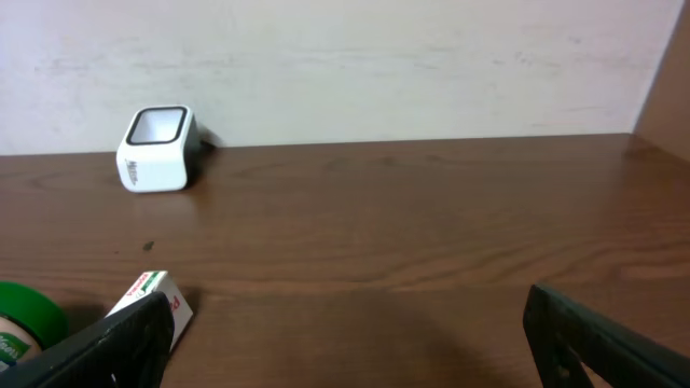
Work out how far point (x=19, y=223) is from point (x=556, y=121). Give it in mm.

about 817mm

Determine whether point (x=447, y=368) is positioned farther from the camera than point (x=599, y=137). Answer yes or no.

no

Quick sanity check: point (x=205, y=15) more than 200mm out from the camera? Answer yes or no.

yes

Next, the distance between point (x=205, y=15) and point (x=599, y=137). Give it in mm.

about 688mm

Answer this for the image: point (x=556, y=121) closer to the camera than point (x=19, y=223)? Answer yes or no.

no

